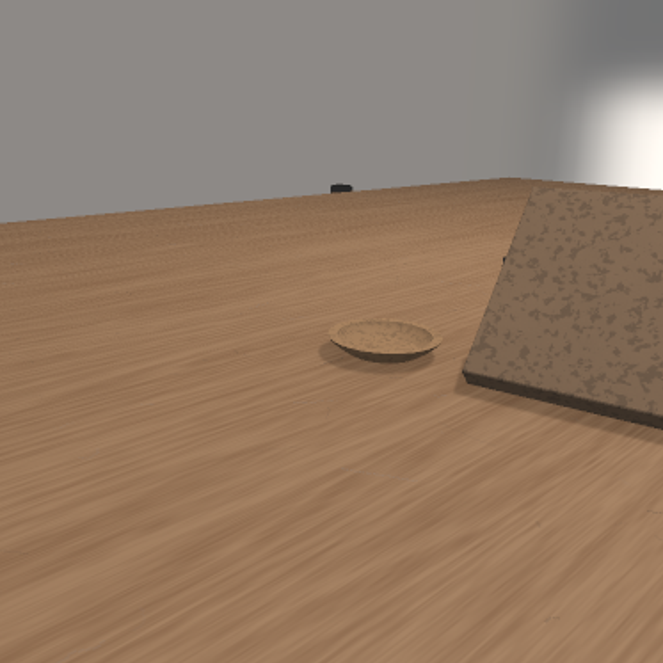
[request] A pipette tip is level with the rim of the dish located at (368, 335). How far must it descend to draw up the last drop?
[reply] 6 millimeters.
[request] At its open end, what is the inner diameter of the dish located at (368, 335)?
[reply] 43 millimeters.
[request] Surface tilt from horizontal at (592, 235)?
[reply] 43°.
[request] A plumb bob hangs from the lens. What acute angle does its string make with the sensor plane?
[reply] 18°.
